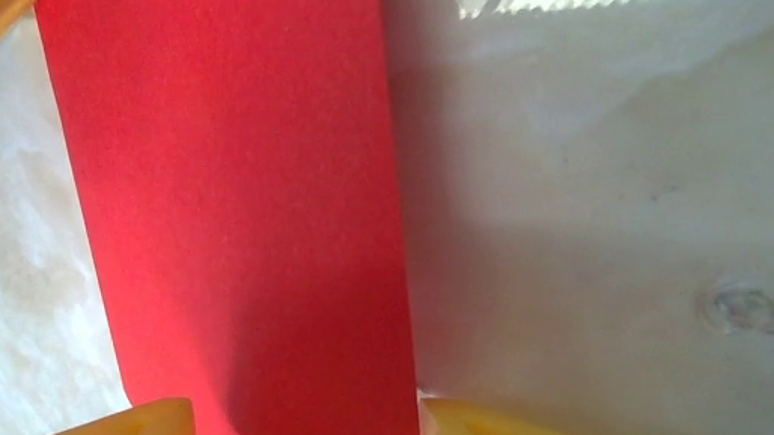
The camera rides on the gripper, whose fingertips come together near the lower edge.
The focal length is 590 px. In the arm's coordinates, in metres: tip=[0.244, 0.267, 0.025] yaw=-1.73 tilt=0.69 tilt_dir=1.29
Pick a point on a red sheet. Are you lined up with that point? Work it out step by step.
Red sheet: at (231, 292)
Where the gripper would land if lowered straight down: (321, 413)
Error right in the picture: about -0.019 m
Error up in the picture: about 0.016 m
Picture right, in the arm's axes = (cos(yaw), sin(yaw)) = (cos(-1.73), sin(-1.73)) = (-0.159, -0.987)
Picture up, in the arm's axes = (-sin(yaw), cos(yaw)) = (0.987, -0.159)
Move = error right * picture right + error up * picture up = -0.019 * (-0.159, -0.987) + 0.016 * (0.987, -0.159) = (0.019, 0.016) m
Goal = tip + move = (0.244, 0.267) + (0.019, 0.016) = (0.263, 0.283) m
Length of the move = sqrt(0.019^2 + 0.016^2) = 0.025 m
Lined up (within 0.02 m)? 0.025 >= 0.02, so no
